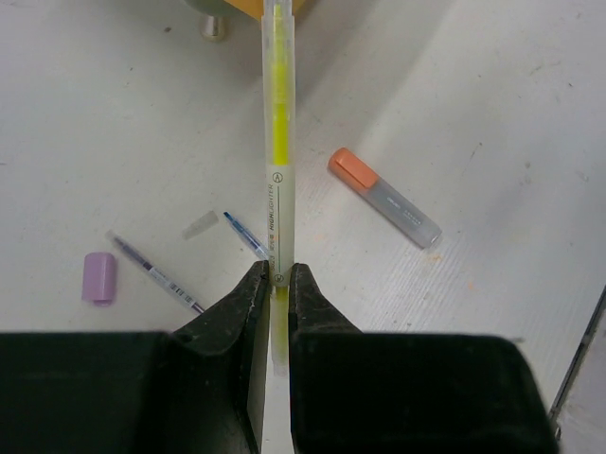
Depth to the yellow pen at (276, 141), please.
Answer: ~12.1cm
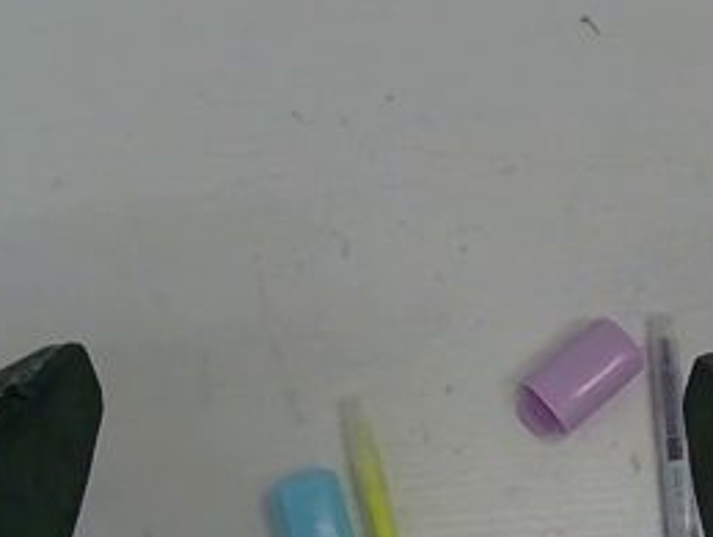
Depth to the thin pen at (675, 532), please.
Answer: ~36.1cm
